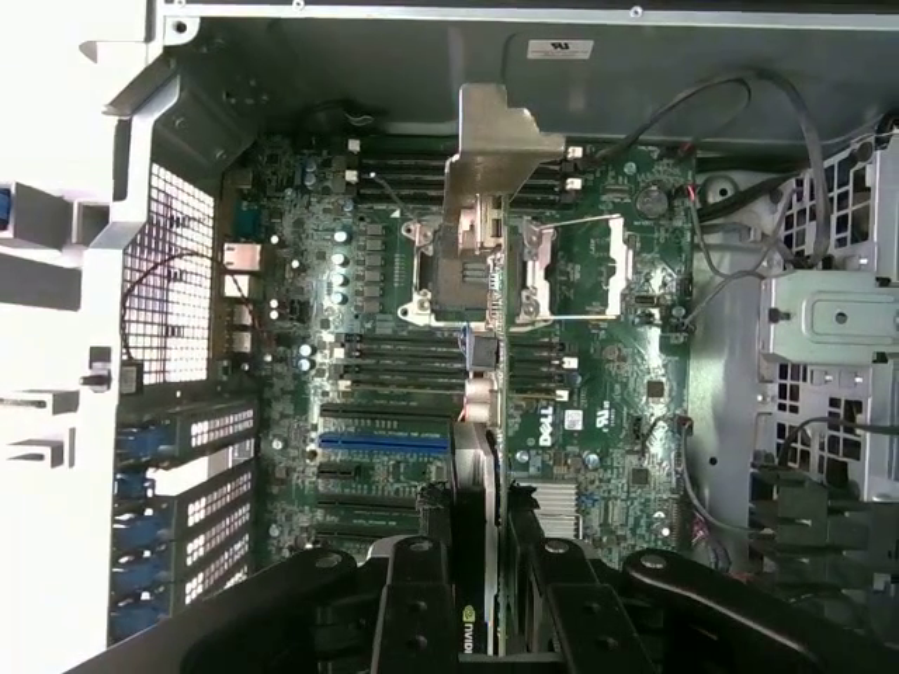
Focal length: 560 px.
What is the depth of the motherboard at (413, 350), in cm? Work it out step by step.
Physical size ≈ 28.9 cm
Endpoints: (254, 349), (688, 354)
Size in the image = √((688 - 254)² + (354 - 349)²) = 434 px
Distance = focal length × physical size / size in the image = 560 × 28.9 / 434 = 37.3 cm
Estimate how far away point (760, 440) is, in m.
0.376
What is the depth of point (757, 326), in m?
0.377
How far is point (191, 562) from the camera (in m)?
0.286
